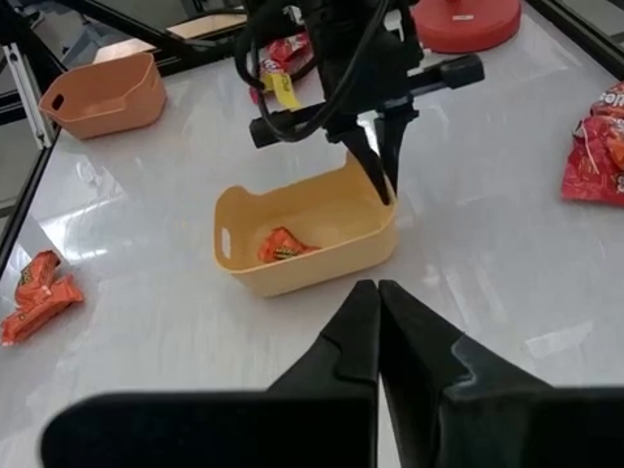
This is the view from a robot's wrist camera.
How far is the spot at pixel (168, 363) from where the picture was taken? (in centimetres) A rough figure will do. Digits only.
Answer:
36
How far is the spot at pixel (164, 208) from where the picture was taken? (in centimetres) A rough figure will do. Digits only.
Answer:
49
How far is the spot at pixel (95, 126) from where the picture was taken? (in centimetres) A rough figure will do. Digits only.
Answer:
60
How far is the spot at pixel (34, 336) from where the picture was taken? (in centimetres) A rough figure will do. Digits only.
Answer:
42
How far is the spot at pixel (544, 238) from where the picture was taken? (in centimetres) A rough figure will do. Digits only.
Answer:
35
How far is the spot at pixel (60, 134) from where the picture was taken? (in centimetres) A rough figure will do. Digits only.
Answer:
66
